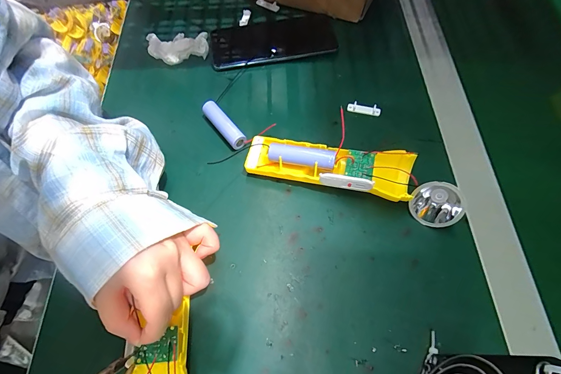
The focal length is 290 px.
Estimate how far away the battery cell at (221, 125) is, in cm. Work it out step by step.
Edges: (204, 103), (243, 148)
Physical size ~ 6.7 cm
Size in pixels = sqrt((243 - 204)**2 + (148 - 103)**2) = 60 px
Depth = focal length * physical size / size in pixels = 290 * 6.7 / 60 = 32.4 cm
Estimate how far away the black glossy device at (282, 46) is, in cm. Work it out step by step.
Edges: (210, 52), (334, 32)
Physical size ~ 16.7 cm
Size in pixels = sqrt((334 - 210)**2 + (52 - 32)**2) = 126 px
Depth = focal length * physical size / size in pixels = 290 * 16.7 / 126 = 38.4 cm
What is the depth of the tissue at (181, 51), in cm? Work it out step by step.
Edges: (147, 49), (209, 48)
Physical size ~ 8.1 cm
Size in pixels = sqrt((209 - 147)**2 + (49 - 48)**2) = 62 px
Depth = focal length * physical size / size in pixels = 290 * 8.1 / 62 = 37.9 cm
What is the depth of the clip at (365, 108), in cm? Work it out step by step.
Edges: (346, 106), (381, 111)
Physical size ~ 4.1 cm
Size in pixels = sqrt((381 - 346)**2 + (111 - 106)**2) = 35 px
Depth = focal length * physical size / size in pixels = 290 * 4.1 / 35 = 34.0 cm
